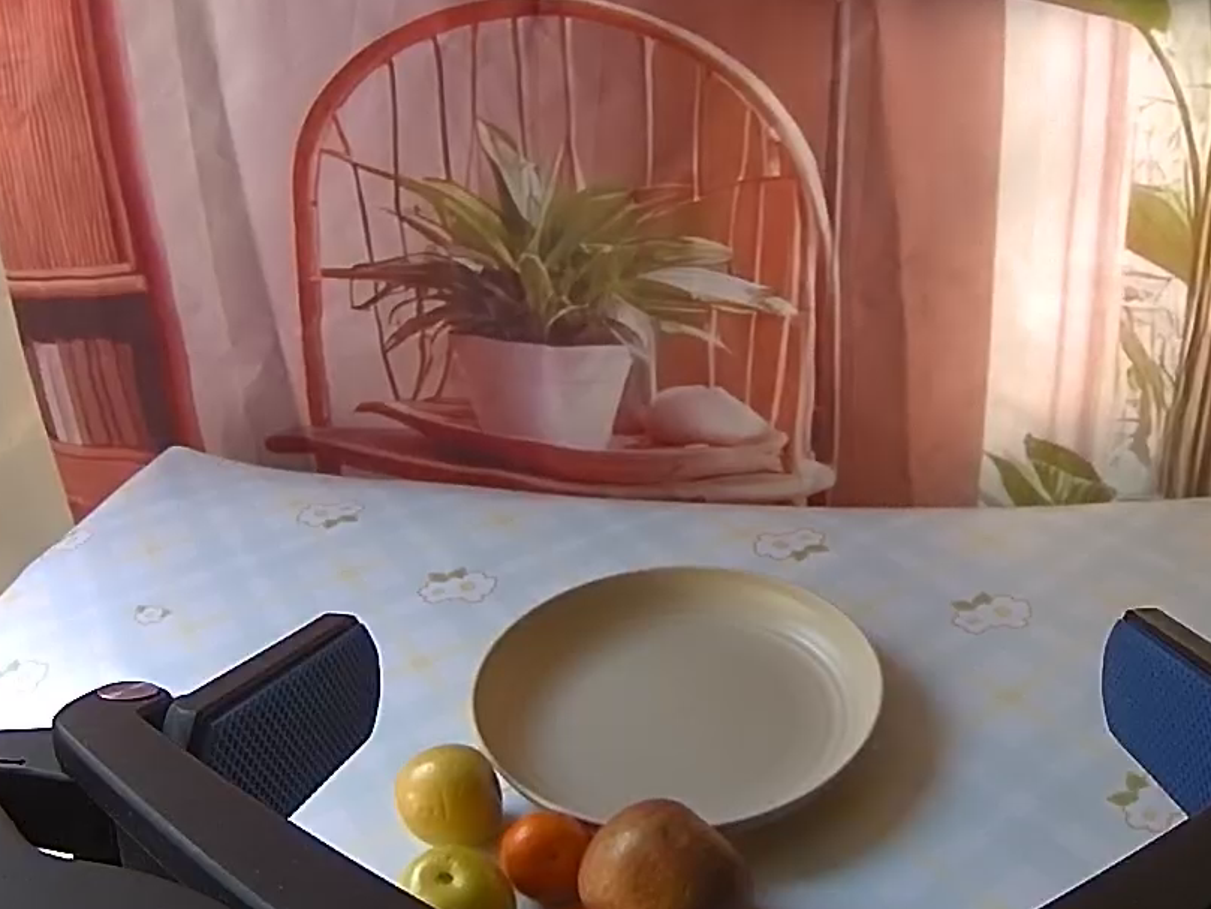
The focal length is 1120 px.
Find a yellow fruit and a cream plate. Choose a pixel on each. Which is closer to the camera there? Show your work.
Yellow fruit: pixel (446, 794), depth ≈ 43.3 cm
Cream plate: pixel (729, 694), depth ≈ 54.3 cm
Compare the depths: 43.3 < 54.3
Answer: yellow fruit
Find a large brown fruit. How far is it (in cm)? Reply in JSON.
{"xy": [654, 869], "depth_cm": 37.3}
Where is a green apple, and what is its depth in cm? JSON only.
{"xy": [463, 882], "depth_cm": 38.5}
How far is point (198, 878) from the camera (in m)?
0.07
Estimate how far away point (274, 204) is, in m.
0.80
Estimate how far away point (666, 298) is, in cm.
79.0
